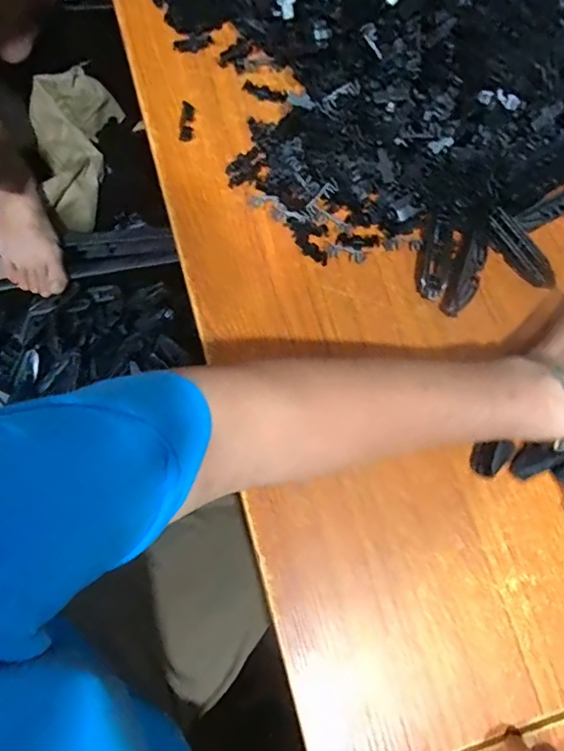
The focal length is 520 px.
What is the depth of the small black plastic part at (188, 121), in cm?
43.5
